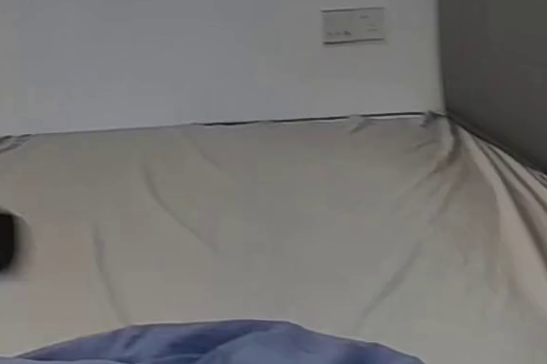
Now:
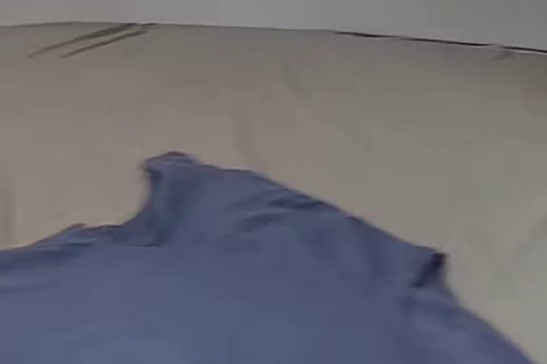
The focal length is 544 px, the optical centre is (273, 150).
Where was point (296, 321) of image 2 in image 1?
out of view
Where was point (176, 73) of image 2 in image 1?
[43, 187]
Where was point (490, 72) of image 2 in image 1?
[346, 146]
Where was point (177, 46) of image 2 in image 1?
[48, 156]
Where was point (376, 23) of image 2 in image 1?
[240, 109]
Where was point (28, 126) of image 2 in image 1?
out of view
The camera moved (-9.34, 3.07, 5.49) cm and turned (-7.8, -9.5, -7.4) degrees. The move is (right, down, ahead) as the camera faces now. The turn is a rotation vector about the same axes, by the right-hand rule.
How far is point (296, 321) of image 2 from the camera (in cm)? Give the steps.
Same point in image 1: out of view, so can't triangulate
Depth ≈ 40.0 cm
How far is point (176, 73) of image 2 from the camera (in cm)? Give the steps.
Same point in image 1: (43, 187)
Lens distortion: too large to triangulate
Depth ≈ 104.6 cm
